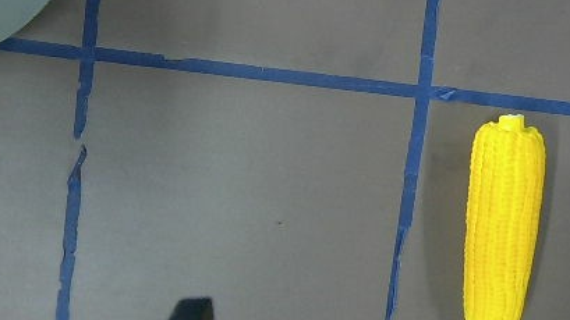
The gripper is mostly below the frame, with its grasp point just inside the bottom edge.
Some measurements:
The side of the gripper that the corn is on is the right.
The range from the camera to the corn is 17.2 inches.
